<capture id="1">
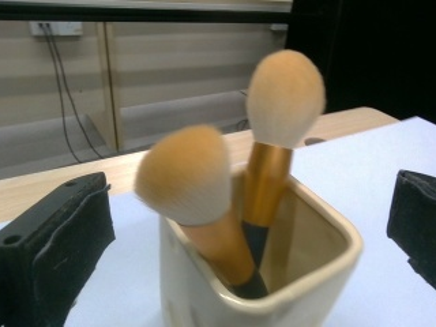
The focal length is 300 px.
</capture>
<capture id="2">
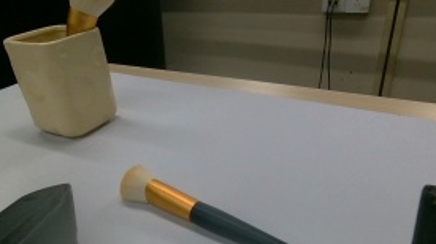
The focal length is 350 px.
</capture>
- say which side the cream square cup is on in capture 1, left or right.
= right
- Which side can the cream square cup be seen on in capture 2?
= left
